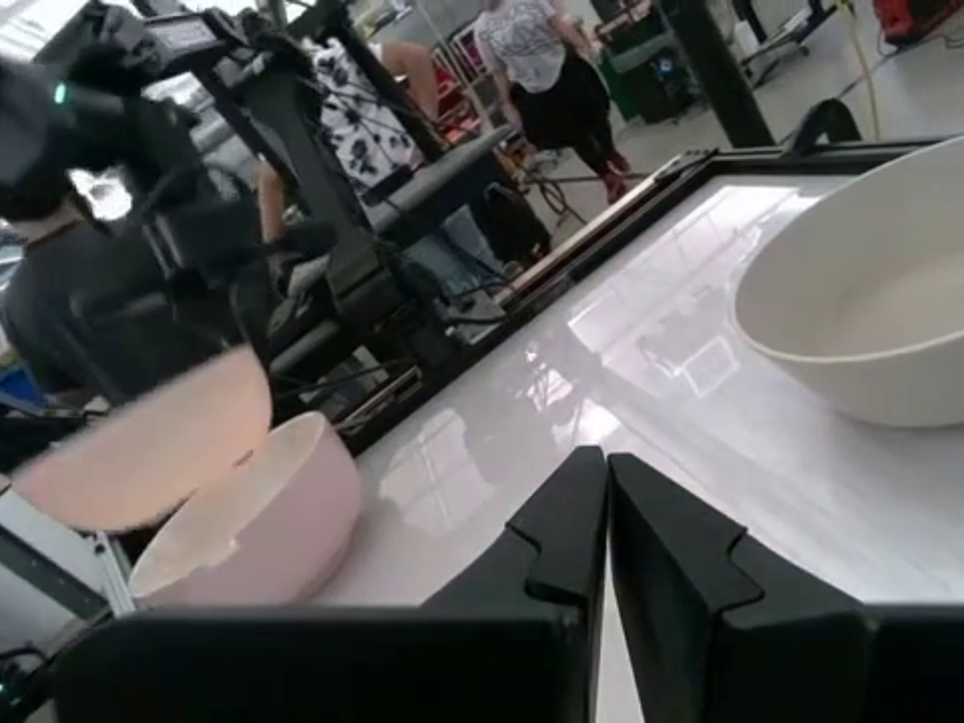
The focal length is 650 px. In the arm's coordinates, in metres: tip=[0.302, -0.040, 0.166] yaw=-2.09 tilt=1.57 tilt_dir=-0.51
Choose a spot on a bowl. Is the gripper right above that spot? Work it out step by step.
Bowl: at (932, 294)
Spot straight below the gripper: below the image
Error right in the image ≈ 0.147 m
Error up in the image ≈ 0.256 m
Image right, in the arm's axes = (cos(yaw), sin(yaw)) = (cos(-2.09), sin(-2.09)) = (-0.496, -0.868)
Image up, in the arm's axes = (-sin(yaw), cos(yaw)) = (0.868, -0.496)
Move = error right × image right + error up × image up = 0.147 × (-0.496, -0.868) + 0.256 × (0.868, -0.496) = (0.149, -0.255) m
Goal = tip + move = (0.302, -0.040) + (0.149, -0.255) = (0.451, -0.295) m
Length of the move = √(0.149² + (-0.255)²) = 0.295 m
Lined up (within 0.02 m)? 0.295 ≥ 0.02, so no
